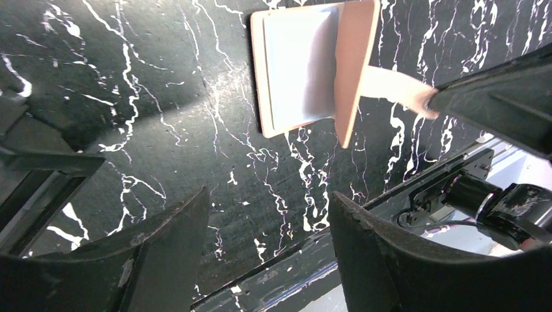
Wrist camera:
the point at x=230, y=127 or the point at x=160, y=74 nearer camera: The point at x=160, y=74
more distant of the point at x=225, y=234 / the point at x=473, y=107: The point at x=225, y=234
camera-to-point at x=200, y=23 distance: 20.3 cm
